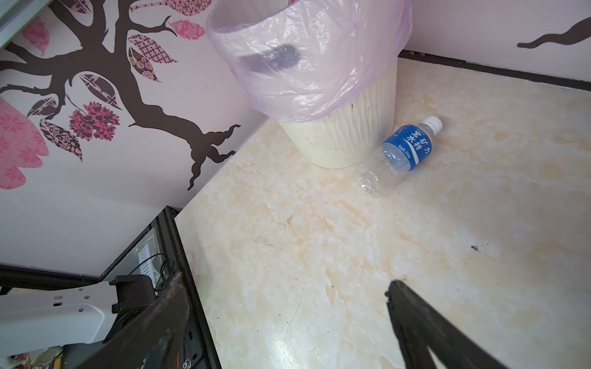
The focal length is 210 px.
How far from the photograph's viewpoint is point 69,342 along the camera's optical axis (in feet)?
0.906

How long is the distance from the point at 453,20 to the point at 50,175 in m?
0.909

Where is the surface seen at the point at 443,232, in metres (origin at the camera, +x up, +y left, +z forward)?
(-0.081, -0.234, 0.309)

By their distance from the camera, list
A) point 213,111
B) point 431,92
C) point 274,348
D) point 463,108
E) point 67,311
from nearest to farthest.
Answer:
1. point 67,311
2. point 274,348
3. point 463,108
4. point 431,92
5. point 213,111

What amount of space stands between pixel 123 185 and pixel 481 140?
2.601 feet

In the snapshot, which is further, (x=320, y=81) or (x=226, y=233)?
(x=226, y=233)

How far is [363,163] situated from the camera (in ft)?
1.378

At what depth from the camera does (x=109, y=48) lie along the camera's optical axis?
0.419 meters

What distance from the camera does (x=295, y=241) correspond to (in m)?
0.405

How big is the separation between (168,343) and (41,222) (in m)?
0.673

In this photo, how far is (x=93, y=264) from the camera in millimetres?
607

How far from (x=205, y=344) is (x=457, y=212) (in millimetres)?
481

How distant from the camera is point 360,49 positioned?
0.700ft

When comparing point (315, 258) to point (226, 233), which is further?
point (226, 233)

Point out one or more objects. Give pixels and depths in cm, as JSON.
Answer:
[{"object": "bin", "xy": [339, 141], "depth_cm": 35.8}, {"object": "blue label", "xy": [403, 150], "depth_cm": 33.2}]

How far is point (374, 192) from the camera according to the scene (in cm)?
37.8

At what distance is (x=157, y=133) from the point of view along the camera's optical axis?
0.541 m

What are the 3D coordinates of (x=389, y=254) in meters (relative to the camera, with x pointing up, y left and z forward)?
(-0.117, -0.162, 0.326)
